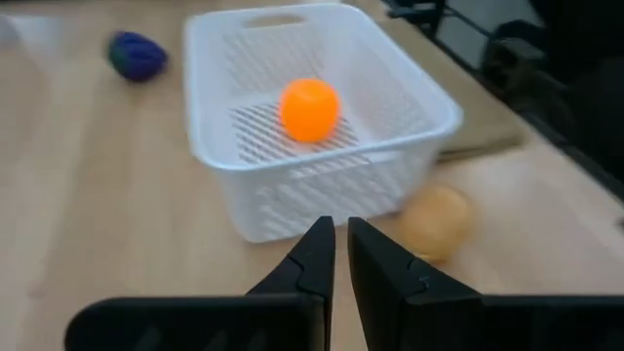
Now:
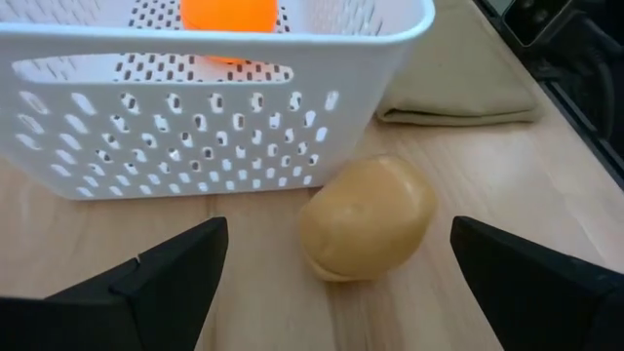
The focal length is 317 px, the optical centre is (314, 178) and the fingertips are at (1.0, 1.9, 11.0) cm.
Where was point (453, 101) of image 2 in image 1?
[463, 140]
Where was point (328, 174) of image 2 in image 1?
[403, 204]
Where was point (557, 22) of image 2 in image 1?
[518, 74]
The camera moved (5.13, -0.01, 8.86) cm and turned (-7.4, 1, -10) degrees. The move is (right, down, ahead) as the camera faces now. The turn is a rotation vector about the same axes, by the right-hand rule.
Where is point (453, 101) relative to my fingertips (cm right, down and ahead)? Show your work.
Match in image 1: (463, 140)
Lens distortion: small
With the camera's turn undone = (463, 140) rotated by (7.4, -1, 10) degrees = (467, 125)
Shift in y = 125 − 101 = 24 px
Pixels from centre = 125 − 178 = -53 px
Depth = (focal length × move down − pixels from centre × move ahead) / shift = (317 × (-0.01) − (-53) × 8.86) / 24 = (-3.17 − (-469.58)) / 24 = 466.41 / 24 = 19.4 cm
Right of the camera = (x − centre x) × depth / focal length = (453 − 314) × 19.4 / 317 = 8.5 cm
Down from the camera = (y − centre y) × depth / focal length = (101 − 178) × 19.4 / 317 = -4.7 cm
From the fingertips = (right, down, depth) − fingertips = (8.5, -4.7, 19.4) − (1.0, 1.9, 11.0) = (7.5, -6.6, 8.4) cm
Between the fingers? no
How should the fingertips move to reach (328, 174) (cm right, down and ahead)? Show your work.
Match in image 1: (403, 204)
Lens distortion: small
With the camera's turn undone = (403, 204) rotated by (7.4, -1, 10) degrees = (394, 178)
Shift in x = 394 − 328 = 66 px
Pixels from centre = 394 − 314 = 80 px
Depth = (focal length × move right − pixels from centre × move ahead) / shift = (317 × 5.13 − 80 × 8.86) / 66 = (1626.21 − 708.8) / 66 = 917.41 / 66 = 13.9 cm
Right of the camera = (x − centre x) × depth / focal length = (328 − 314) × 13.9 / 317 = 0.6 cm
Down from the camera = (y − centre y) × depth / focal length = (174 − 178) × 13.9 / 317 = -0.2 cm
From the fingertips = (right, down, depth) − fingertips = (0.6, -0.2, 13.9) − (1.0, 1.9, 11.0) = (-0.4, -2.1, 2.9) cm
Between the fingers? no
